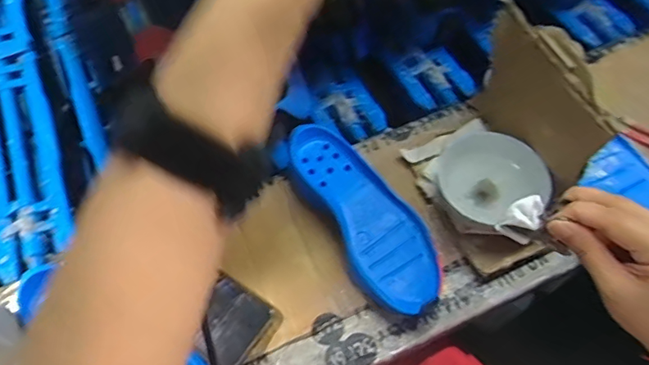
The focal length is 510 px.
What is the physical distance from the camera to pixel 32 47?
770 millimetres

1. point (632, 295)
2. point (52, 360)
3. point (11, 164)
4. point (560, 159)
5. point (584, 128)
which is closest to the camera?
point (52, 360)

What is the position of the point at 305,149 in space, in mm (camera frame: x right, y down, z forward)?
(-22, -37, 576)

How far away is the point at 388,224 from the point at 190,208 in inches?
14.28

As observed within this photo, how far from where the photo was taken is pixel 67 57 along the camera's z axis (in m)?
0.751

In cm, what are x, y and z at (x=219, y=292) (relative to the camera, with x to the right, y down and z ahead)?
(-10.5, 11.0, 50.7)

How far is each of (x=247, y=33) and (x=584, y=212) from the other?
0.278m

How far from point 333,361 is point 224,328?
110 millimetres

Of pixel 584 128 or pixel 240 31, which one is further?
pixel 584 128

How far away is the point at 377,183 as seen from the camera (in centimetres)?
54.8

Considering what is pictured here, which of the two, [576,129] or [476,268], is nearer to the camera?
[576,129]

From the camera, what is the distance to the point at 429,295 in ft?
1.605

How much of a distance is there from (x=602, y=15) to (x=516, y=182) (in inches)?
15.03

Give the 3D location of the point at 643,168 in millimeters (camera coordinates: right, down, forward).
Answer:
(329, -15, 525)

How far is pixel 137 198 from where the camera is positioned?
195 mm

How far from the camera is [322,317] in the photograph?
0.516 m

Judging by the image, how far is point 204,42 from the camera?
19.8 cm

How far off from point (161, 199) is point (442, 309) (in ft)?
1.283

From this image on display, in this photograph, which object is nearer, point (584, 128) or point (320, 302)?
point (584, 128)

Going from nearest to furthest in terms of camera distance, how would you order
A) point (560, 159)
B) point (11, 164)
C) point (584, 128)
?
point (584, 128) < point (560, 159) < point (11, 164)

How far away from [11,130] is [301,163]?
1.418ft

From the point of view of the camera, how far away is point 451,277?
536 mm

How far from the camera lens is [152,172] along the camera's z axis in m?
0.196
